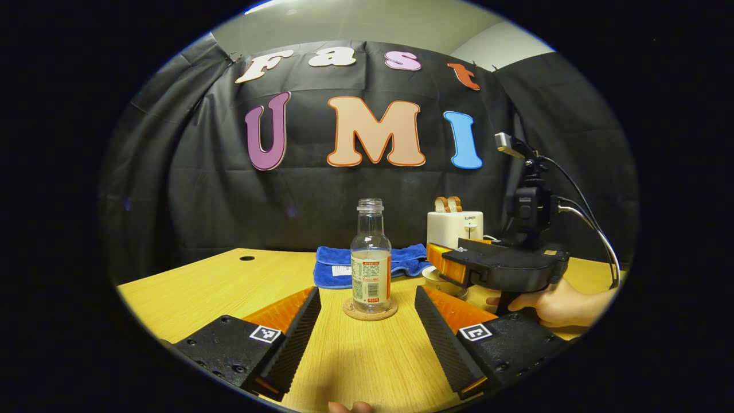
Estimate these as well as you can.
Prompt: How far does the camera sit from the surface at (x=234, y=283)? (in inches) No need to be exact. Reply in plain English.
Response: It's roughly 14 inches from the lens.

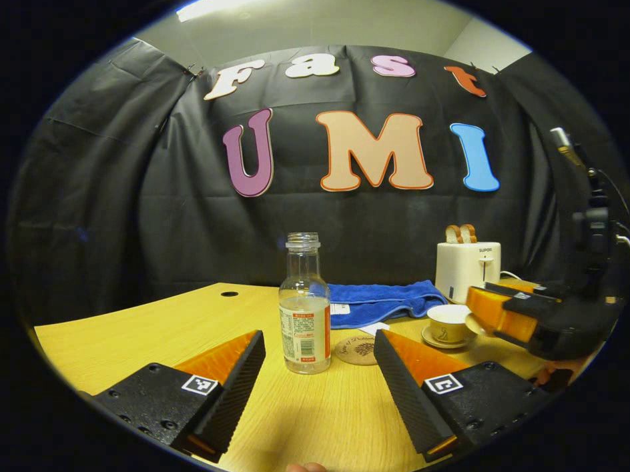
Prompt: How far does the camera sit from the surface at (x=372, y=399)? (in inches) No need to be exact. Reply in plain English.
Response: It's roughly 7 inches from the lens.

